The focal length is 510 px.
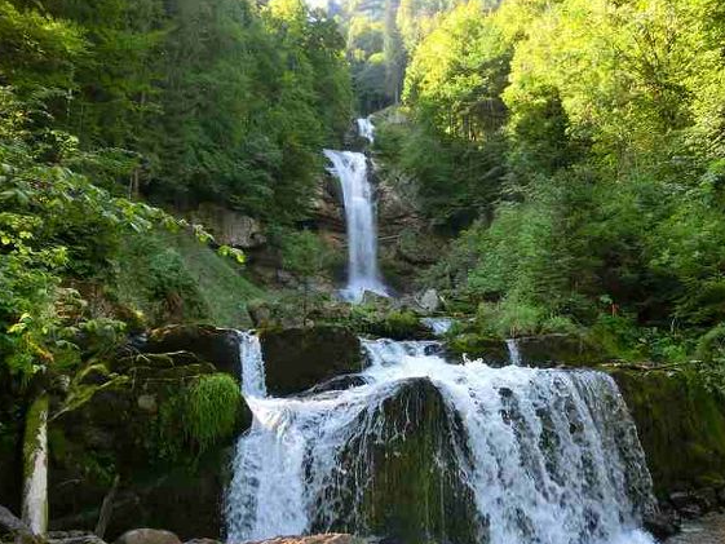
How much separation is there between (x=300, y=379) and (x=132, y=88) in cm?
839

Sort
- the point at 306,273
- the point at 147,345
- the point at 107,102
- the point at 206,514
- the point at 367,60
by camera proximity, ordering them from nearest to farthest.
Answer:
the point at 206,514 → the point at 147,345 → the point at 107,102 → the point at 306,273 → the point at 367,60

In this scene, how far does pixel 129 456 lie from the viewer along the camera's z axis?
5.58 m

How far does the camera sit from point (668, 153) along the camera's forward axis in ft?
45.5

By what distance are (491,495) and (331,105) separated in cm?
3036

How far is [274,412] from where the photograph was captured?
659 cm

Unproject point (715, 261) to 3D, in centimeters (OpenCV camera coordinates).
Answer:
(714, -20, 1044)

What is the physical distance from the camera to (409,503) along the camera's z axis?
594 centimetres

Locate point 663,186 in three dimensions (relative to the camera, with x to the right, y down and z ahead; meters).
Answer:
(7.52, -2.13, 12.89)

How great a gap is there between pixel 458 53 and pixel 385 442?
85.2 ft

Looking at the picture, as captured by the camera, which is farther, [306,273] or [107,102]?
[306,273]

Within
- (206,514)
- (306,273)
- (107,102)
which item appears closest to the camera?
(206,514)

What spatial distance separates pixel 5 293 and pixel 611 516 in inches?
304

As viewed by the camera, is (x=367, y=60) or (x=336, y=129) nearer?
(x=336, y=129)

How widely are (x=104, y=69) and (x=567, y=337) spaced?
41.8ft

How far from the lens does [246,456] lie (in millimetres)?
6072

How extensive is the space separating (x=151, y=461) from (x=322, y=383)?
13.6 ft

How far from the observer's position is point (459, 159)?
25.8 meters

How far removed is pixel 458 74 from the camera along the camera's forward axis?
27.3 metres

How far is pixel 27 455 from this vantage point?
4.71 m

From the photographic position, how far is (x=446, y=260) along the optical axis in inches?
845

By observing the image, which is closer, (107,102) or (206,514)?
(206,514)

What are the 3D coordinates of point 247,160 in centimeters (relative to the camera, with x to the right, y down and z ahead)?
(-462, -445, 2029)
